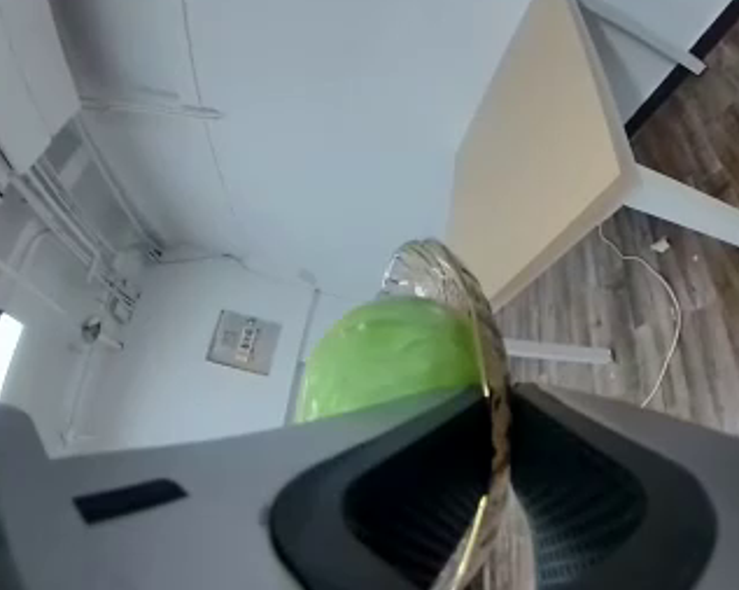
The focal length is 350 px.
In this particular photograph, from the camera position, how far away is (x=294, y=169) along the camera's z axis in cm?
198.0

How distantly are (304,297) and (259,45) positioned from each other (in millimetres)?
2227

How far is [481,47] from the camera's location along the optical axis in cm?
105.5

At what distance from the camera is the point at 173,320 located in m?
3.086

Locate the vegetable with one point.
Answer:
(381, 355)

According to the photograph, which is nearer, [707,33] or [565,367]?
[707,33]

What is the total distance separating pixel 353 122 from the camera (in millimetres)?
1568

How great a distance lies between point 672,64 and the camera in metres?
0.814

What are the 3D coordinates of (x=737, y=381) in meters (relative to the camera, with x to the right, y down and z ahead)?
(0.982, 0.315, 0.647)

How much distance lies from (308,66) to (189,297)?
241.2 cm

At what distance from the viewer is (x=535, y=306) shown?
1986 millimetres

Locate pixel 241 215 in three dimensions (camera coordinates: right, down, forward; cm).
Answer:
(-93.3, -53.3, 257.8)

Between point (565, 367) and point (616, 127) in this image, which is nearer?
point (616, 127)

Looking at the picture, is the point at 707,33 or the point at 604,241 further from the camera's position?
the point at 604,241

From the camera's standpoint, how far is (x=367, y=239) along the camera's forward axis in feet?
8.260

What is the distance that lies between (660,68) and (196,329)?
3.574 m

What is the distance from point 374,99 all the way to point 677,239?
4.503 feet

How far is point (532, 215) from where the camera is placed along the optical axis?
58.9 centimetres
